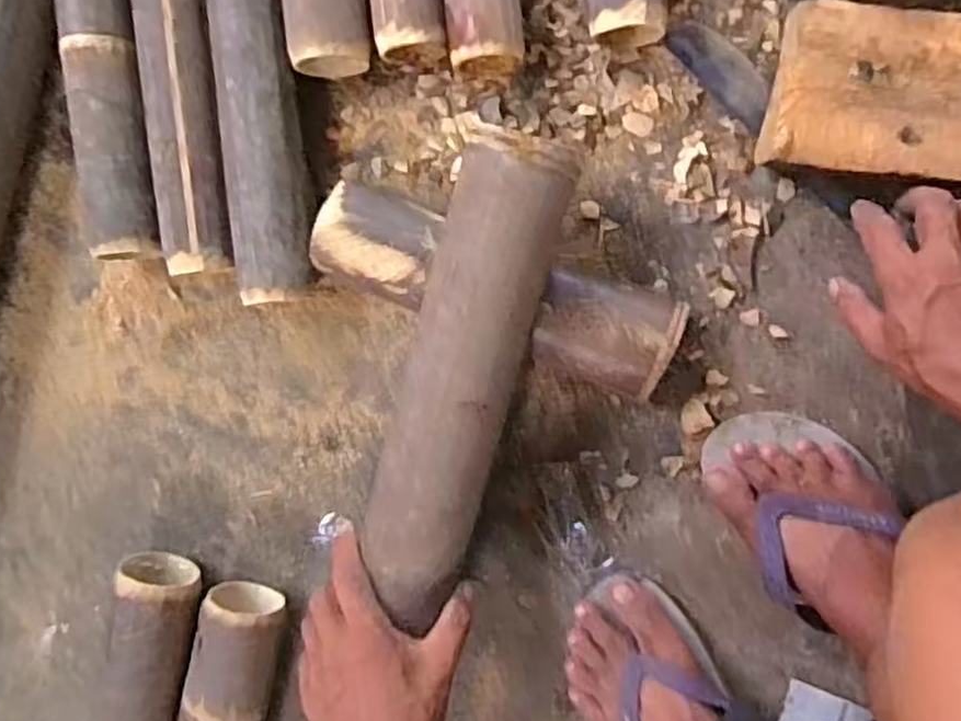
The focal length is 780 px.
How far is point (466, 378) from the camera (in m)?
0.52
